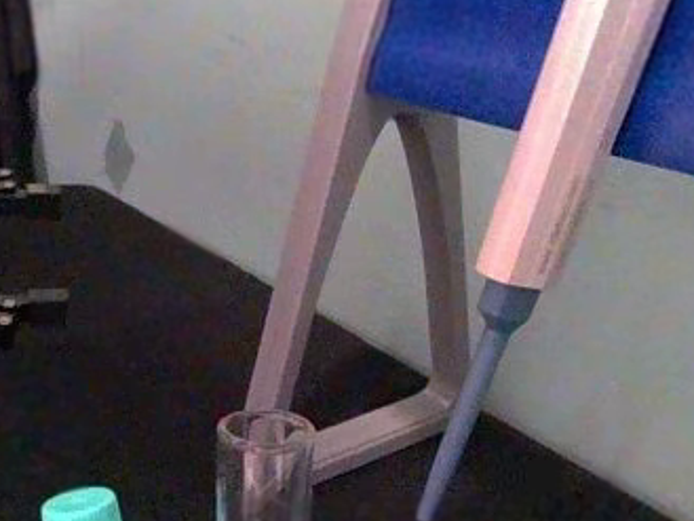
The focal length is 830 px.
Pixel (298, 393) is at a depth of 0.534 meters.
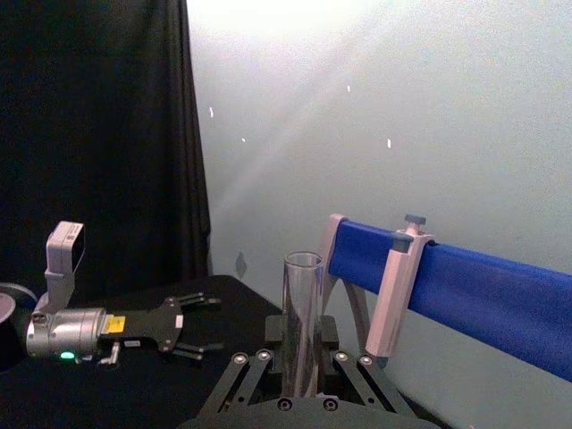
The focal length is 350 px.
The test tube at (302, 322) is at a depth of 0.140 meters.
